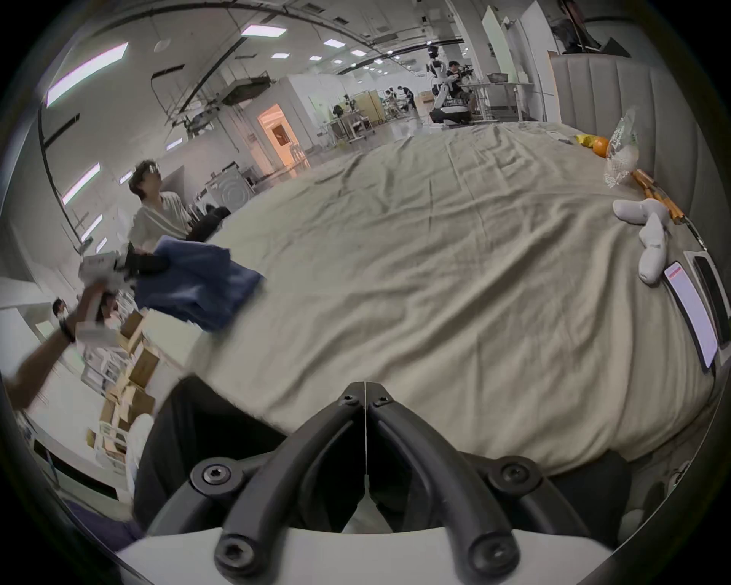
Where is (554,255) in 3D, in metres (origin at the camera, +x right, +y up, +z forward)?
(0.228, 0.045, 0.194)

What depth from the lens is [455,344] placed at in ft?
0.607

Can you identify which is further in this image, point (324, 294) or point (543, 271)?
point (324, 294)

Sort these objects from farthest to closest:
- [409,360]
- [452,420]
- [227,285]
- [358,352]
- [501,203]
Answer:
[227,285], [501,203], [358,352], [409,360], [452,420]

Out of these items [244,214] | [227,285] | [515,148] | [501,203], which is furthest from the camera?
[244,214]

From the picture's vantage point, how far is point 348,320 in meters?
0.249

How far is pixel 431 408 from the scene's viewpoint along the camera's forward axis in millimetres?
157

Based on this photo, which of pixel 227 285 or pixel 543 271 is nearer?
pixel 543 271

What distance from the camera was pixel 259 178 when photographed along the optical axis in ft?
20.896

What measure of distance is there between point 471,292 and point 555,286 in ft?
0.321

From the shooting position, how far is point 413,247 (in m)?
0.294

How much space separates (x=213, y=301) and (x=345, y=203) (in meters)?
0.359

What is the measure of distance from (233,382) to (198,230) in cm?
125.6

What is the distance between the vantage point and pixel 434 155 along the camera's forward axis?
20.86 inches

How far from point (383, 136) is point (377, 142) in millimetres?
561

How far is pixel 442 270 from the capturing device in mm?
248

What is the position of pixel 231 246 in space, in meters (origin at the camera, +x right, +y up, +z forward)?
(-0.475, 0.164, 0.659)

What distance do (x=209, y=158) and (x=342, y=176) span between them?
8000mm

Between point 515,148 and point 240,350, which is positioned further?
point 515,148

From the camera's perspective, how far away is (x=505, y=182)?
323 millimetres

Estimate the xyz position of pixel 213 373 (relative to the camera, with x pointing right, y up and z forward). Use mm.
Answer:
(-251, -133, 281)

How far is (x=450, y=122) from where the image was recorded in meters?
2.713
